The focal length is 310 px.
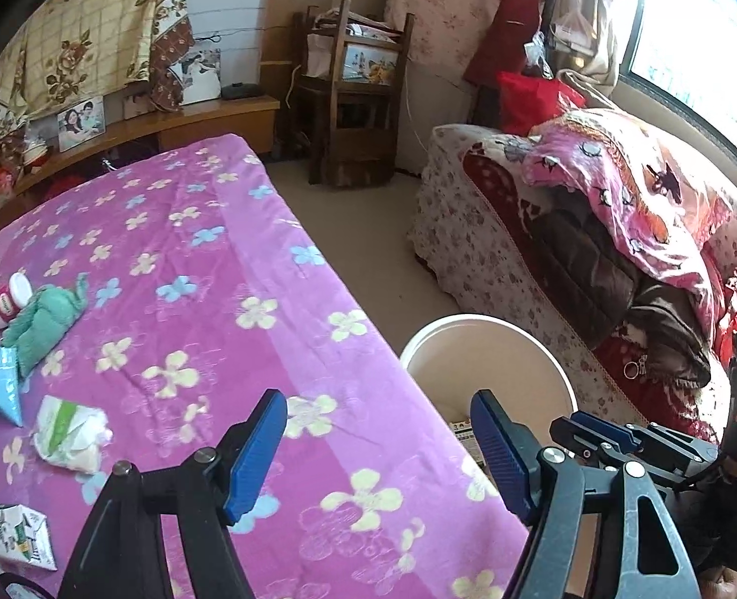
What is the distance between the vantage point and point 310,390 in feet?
0.728

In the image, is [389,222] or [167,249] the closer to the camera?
[167,249]

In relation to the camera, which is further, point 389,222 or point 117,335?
point 389,222

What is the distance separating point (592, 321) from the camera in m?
0.481

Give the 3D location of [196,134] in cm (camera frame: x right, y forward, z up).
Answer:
(-73.8, 103.0, 71.8)

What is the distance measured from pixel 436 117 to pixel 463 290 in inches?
40.99

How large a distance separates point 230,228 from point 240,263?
0.074 meters

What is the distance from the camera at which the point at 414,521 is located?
0.534 ft

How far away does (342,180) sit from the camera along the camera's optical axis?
1361mm

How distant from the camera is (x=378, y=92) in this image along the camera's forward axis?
3.934ft

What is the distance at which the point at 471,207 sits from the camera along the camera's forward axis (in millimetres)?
752

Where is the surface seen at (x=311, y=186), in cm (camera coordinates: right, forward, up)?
(-27.6, 139.2, 54.6)

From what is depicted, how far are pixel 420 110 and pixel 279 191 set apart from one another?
82.2cm

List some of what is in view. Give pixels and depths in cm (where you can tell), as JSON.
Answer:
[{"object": "small printed carton", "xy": [17, 535]}, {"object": "purple flowered bedspread", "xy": [202, 270], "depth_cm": 29.1}, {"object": "crumpled green-white wrapper", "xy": [69, 433]}]

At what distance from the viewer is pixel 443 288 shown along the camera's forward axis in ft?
3.228

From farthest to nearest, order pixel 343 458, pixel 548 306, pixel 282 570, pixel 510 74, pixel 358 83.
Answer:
pixel 358 83 > pixel 510 74 > pixel 548 306 > pixel 343 458 > pixel 282 570

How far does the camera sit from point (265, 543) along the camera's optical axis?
0.138m

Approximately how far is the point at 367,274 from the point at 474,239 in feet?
1.230
